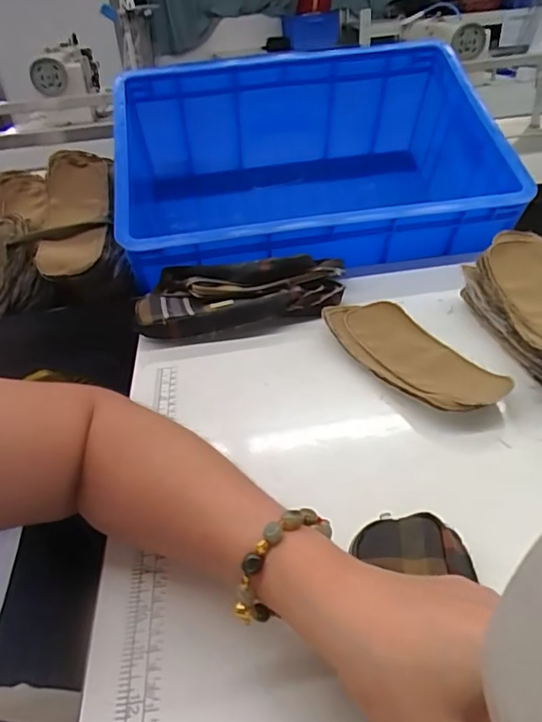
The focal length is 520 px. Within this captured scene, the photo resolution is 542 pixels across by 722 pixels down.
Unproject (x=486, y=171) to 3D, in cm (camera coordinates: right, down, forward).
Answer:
(30.2, -26.6, 72.2)

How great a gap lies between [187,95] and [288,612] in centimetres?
76.2

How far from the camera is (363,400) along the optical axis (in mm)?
470

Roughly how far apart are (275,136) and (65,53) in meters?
1.113

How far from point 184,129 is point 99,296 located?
35.2cm

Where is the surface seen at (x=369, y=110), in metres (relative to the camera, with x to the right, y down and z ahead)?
(0.166, -0.423, 0.865)

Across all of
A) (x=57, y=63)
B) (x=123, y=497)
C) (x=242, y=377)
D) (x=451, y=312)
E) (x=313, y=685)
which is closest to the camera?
(x=313, y=685)

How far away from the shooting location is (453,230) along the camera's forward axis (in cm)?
65.5

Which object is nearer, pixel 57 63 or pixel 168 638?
pixel 168 638

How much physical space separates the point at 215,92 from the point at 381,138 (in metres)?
0.309

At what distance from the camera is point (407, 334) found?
53.2 centimetres

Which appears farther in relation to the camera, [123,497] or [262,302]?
[262,302]

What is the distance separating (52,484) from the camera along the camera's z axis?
0.330 meters

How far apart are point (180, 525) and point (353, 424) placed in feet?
0.679

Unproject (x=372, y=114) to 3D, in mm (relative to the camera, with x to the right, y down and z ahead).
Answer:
(172, -420, 872)

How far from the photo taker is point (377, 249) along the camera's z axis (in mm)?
672

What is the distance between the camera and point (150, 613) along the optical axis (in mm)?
322

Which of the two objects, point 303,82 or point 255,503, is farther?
point 303,82

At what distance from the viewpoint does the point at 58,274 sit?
603 mm

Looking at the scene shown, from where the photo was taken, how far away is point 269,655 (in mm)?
297

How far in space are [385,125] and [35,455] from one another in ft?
2.665

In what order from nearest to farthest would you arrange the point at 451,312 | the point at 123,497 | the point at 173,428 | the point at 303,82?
1. the point at 123,497
2. the point at 173,428
3. the point at 451,312
4. the point at 303,82

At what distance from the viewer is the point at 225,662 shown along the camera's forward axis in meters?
0.298
